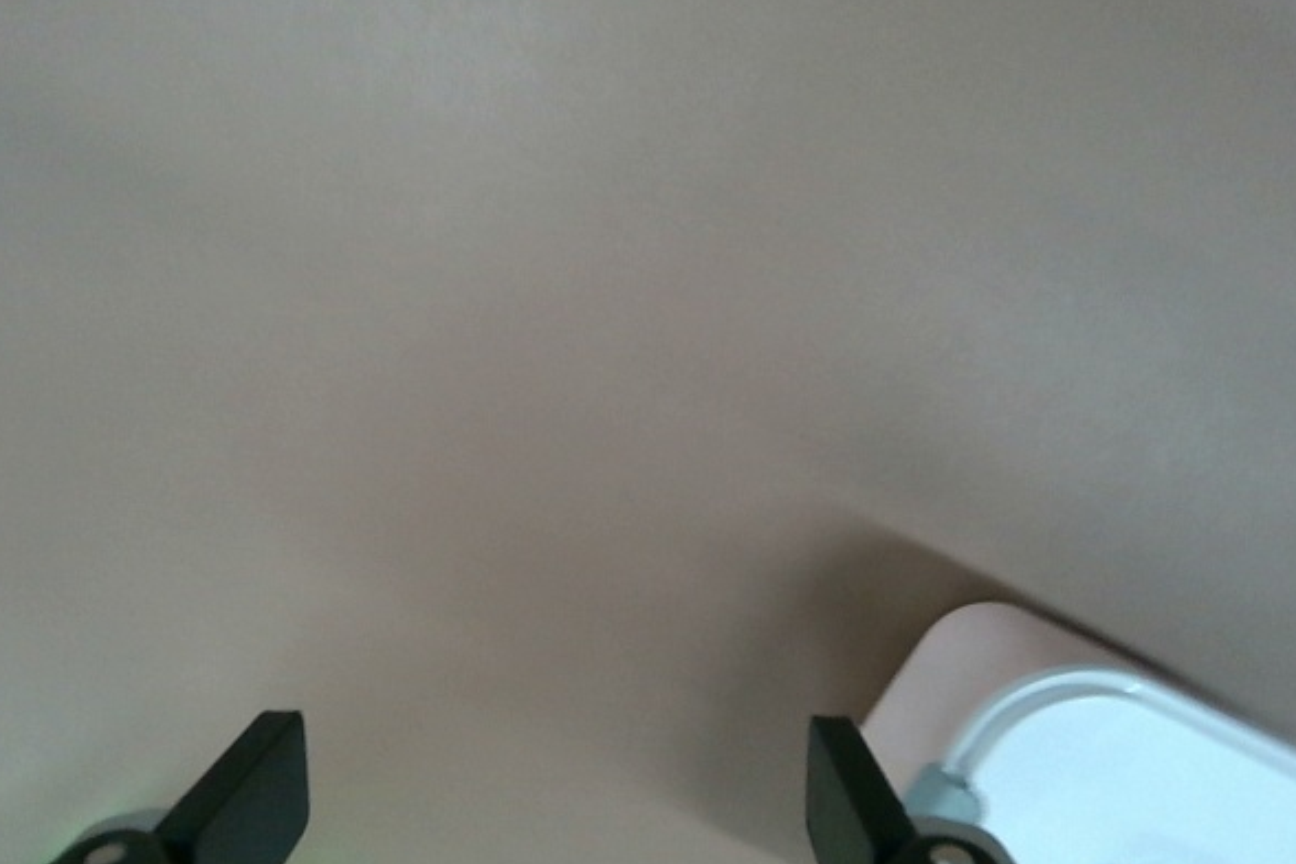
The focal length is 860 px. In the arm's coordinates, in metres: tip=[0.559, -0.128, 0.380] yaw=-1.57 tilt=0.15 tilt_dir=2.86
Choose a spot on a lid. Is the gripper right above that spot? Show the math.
Lid: pixel (1099, 770)
Where the gripper would land: (617, 399)
Gap right in the image ≈ 0.241 m
Gap up in the image ≈ -0.163 m
Image right, in the arm's axes = (cos(yaw), sin(yaw)) = (cos(-1.57), sin(-1.57)) = (0.001, -1.000)
Image up, in the arm's axes = (-sin(yaw), cos(yaw)) = (1.000, 0.001)
Move = gap right · image right + gap up · image up = 0.241 · (0.001, -1.000) + (-0.163) · (1.000, 0.001) = (-0.163, -0.241) m
Goal = tip + move = (0.559, -0.128) + (-0.163, -0.241) = (0.396, -0.369) m
Length of the move = √((-0.163)² + (-0.241)²) = 0.291 m
Lined up (within 0.02 m)? 0.291 ≥ 0.02, so no
